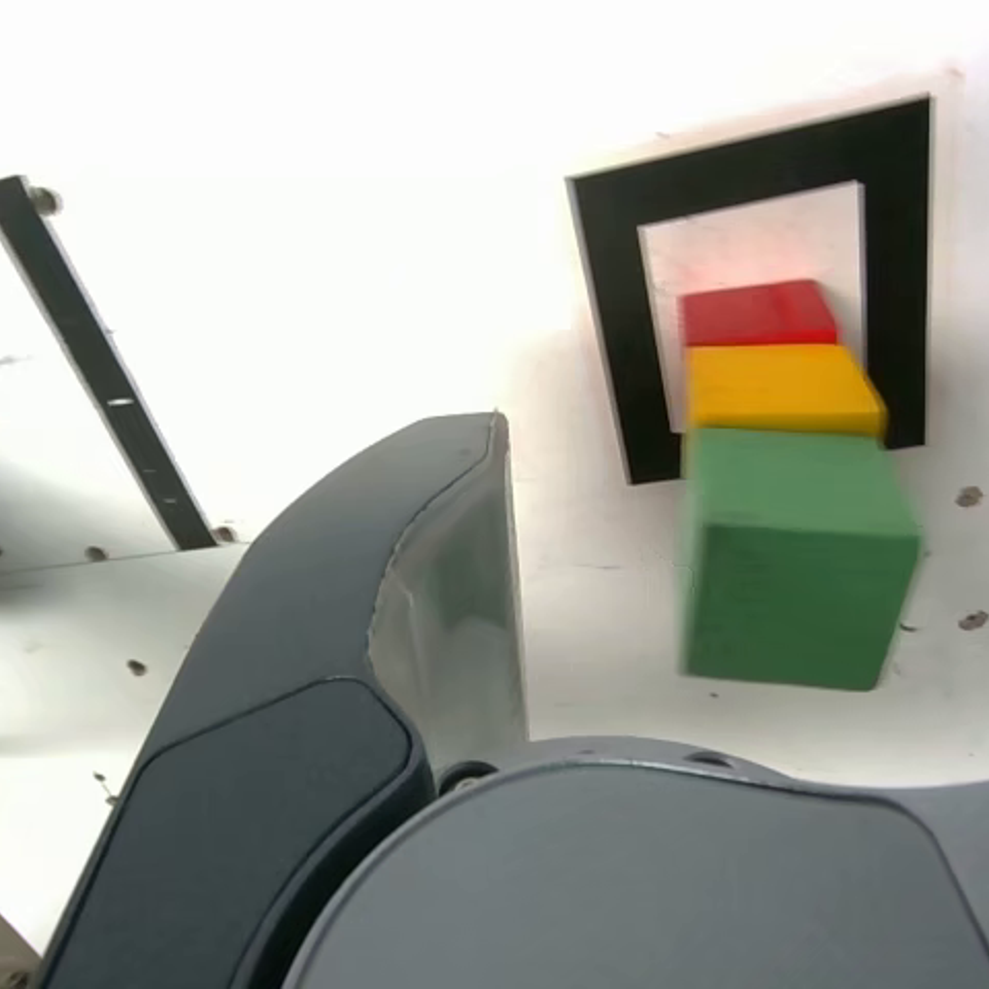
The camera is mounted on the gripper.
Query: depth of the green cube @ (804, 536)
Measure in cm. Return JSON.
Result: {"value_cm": 14.5}
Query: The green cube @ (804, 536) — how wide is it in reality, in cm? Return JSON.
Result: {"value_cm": 3.9}
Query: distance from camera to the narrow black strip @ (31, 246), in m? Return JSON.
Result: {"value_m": 0.270}
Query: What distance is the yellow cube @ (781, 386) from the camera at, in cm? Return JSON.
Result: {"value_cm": 18.8}
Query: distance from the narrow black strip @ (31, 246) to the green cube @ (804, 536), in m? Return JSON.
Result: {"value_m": 0.264}
